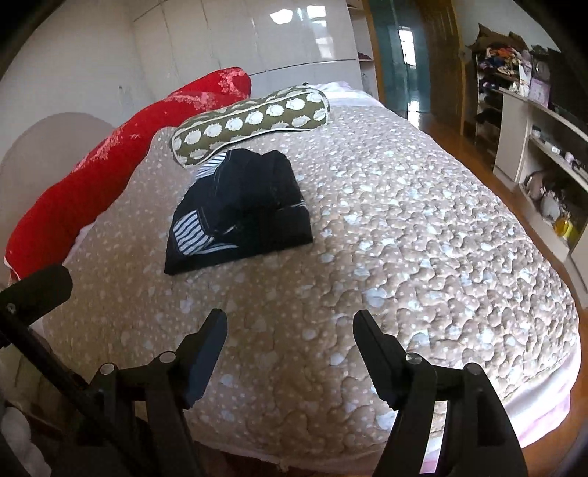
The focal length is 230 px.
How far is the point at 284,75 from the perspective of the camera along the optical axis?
1602 mm

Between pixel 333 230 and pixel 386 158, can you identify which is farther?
pixel 386 158

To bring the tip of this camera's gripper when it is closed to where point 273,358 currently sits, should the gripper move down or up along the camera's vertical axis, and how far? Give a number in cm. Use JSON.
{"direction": "down", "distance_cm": 4.0}

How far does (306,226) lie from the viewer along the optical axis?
0.723 ft

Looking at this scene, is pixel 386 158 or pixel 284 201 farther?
pixel 386 158

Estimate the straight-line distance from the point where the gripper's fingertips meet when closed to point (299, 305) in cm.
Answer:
4.9

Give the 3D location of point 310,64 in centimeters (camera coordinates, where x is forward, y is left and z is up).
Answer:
(151.8, -19.1, 170.8)

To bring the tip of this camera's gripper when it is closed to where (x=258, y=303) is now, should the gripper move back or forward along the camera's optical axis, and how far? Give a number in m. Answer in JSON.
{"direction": "forward", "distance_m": 0.057}

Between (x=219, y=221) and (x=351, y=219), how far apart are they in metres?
0.135

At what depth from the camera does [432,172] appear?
262mm

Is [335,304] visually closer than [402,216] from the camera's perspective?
Yes

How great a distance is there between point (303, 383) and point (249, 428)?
5.4cm

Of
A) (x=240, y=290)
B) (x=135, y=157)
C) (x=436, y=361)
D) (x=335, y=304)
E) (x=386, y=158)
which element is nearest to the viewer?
(x=436, y=361)

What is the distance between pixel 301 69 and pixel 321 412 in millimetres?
2285

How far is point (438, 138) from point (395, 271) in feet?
7.587

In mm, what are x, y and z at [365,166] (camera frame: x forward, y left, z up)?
(295, -108, 124)

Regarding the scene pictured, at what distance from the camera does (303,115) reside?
0.454 m

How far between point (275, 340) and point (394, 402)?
0.367 feet

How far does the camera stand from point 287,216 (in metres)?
0.225

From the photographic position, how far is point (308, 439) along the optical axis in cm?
11.3

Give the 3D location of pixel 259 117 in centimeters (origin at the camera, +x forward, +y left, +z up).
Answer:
(45.2, 6.9, 31.1)

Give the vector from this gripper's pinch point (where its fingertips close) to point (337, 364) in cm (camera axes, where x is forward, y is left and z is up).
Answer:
(1.2, -3.2, -4.1)

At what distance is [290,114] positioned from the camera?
0.449 meters

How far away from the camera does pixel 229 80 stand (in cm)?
102.6

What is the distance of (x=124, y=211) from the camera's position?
423 millimetres

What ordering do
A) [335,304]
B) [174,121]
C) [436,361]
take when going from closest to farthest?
1. [436,361]
2. [335,304]
3. [174,121]

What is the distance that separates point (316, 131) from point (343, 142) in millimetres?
114
